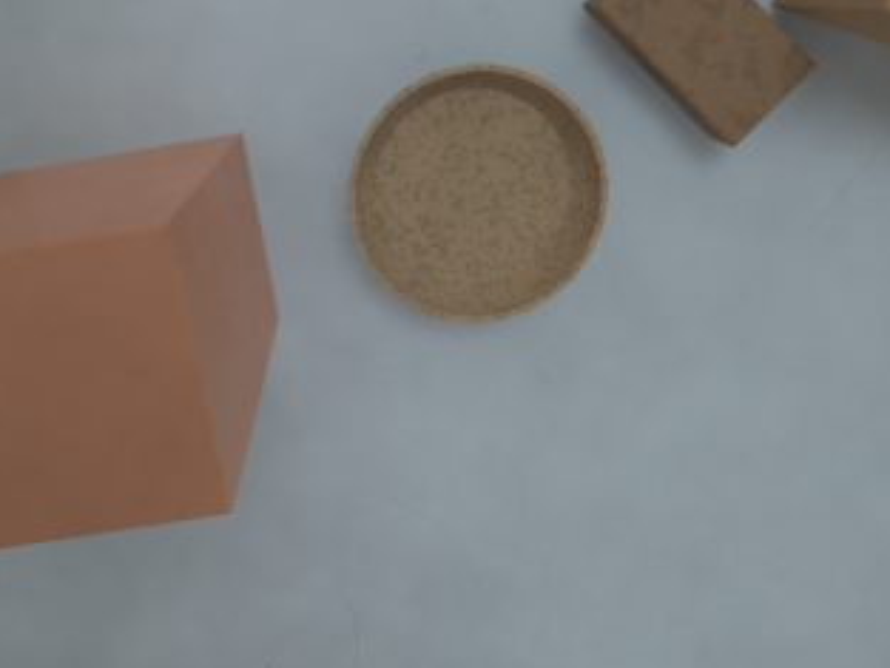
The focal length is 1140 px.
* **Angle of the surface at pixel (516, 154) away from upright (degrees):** 90
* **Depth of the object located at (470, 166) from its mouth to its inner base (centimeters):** 1.4
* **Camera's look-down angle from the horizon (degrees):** 73
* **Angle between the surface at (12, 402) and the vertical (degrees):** 90
